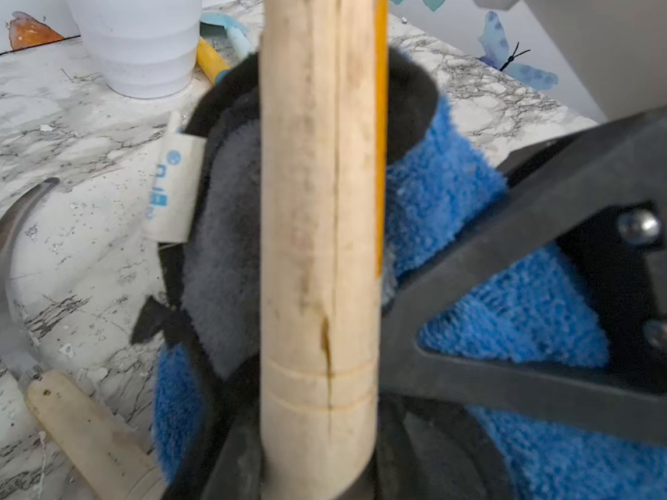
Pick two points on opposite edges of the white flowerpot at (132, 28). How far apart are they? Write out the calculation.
Actual span ~ 10.3 cm
Opposite edges: (80, 32), (199, 25)
Apparent span = sqrt((199 - 80)**2 + (32 - 25)**2) = 119 px
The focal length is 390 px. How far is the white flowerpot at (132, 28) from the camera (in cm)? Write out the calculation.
Depth = focal length * actual span / apparent span = 390 * 10.3 / 119 = 33.8 cm
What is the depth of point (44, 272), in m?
0.26
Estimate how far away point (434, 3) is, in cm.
61.9
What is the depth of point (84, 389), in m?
0.22
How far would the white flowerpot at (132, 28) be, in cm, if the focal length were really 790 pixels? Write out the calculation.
Depth = focal length * actual span / apparent span = 790 * 10.3 / 119 = 68.4 cm
